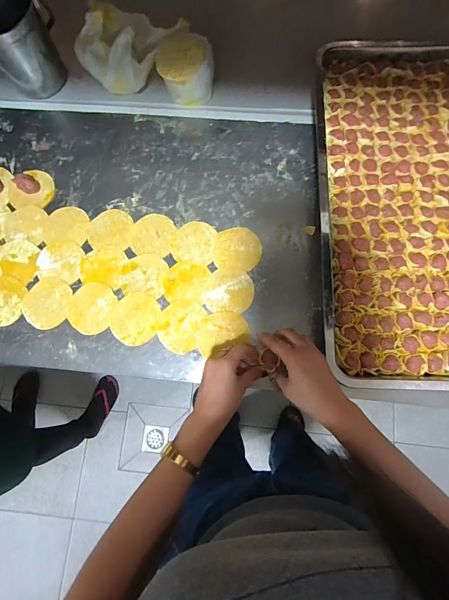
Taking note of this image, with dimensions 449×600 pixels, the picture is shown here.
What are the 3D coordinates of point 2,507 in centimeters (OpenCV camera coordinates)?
(-82.4, 77.1, 116.9)

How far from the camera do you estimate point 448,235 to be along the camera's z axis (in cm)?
49.1

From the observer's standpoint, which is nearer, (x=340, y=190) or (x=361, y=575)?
(x=361, y=575)

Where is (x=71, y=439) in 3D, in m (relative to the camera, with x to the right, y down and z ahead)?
(-0.515, 0.467, 1.056)

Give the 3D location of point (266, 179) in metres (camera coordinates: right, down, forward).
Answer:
(0.076, -0.215, 0.563)

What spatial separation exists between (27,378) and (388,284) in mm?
1355

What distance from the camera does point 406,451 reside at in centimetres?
118.6

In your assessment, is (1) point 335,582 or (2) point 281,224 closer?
(1) point 335,582

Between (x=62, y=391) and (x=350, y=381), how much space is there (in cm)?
117.5

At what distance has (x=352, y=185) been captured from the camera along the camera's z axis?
0.512 m

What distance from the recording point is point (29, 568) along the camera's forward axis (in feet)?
3.840

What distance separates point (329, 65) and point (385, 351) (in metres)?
0.513

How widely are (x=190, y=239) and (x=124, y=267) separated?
122 mm

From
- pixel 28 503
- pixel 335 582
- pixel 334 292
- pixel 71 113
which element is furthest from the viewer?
pixel 28 503

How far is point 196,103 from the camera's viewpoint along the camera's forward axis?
59.3cm

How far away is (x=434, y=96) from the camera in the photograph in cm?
54.7

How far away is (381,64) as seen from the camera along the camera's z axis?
1.816ft

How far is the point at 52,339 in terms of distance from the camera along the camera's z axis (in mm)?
513

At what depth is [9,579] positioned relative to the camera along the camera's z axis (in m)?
1.171

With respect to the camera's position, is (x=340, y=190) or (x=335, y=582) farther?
(x=340, y=190)

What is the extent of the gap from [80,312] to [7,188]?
0.276 metres

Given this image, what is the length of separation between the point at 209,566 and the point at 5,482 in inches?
30.56

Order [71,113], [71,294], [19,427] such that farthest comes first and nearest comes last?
[19,427], [71,113], [71,294]
